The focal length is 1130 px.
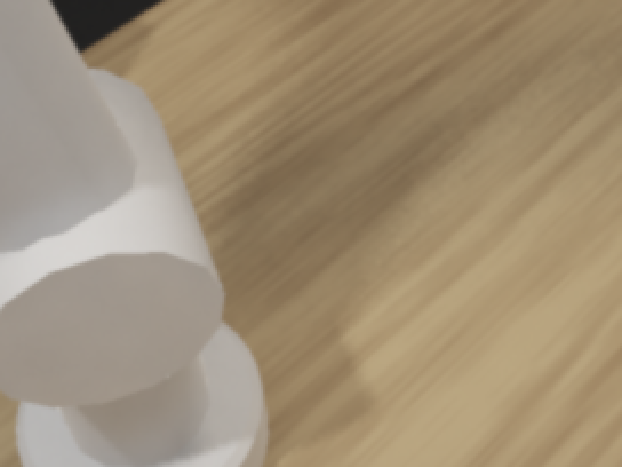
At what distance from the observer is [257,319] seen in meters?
0.537

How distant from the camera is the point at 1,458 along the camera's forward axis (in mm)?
503

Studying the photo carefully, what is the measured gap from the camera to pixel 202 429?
0.466 meters

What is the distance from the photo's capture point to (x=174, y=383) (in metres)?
0.428

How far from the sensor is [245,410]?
0.469 metres

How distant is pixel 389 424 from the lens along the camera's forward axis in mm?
500

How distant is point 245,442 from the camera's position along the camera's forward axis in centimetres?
46.3

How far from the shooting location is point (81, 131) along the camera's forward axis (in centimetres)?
32.2

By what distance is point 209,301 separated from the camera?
366mm
